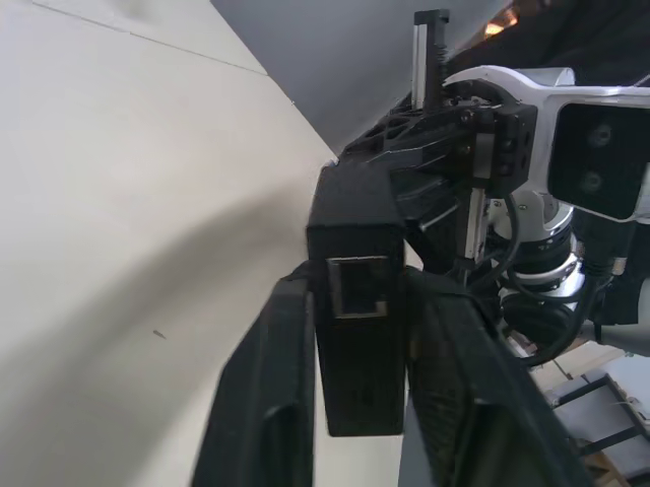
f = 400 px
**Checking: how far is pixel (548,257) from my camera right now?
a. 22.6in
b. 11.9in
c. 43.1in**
b

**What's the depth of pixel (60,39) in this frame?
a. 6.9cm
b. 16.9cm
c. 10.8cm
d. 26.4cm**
d

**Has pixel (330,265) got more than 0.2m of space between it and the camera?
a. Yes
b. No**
b

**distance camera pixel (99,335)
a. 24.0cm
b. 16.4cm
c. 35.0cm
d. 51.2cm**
b

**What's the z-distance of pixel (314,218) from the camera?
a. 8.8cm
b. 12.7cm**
a

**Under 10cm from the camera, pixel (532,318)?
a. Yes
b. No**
b

